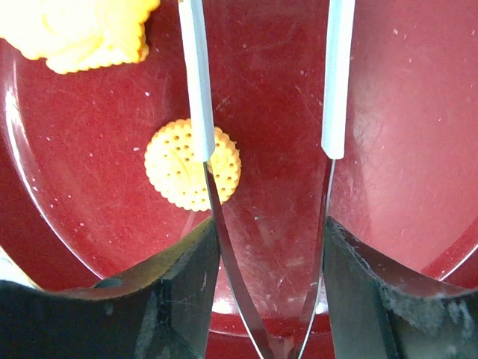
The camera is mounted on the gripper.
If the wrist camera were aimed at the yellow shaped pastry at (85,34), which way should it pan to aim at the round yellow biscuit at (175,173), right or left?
right
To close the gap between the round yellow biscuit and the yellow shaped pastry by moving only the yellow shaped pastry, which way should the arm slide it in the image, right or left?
right
